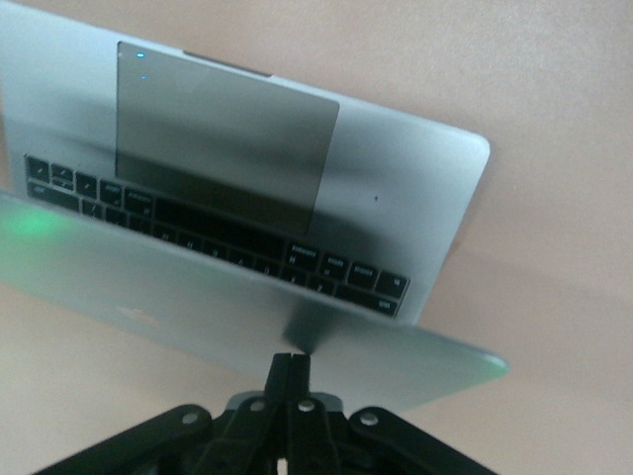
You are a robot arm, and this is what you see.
**Can you see the lid? Return a boolean.**
True

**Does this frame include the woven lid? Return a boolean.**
False

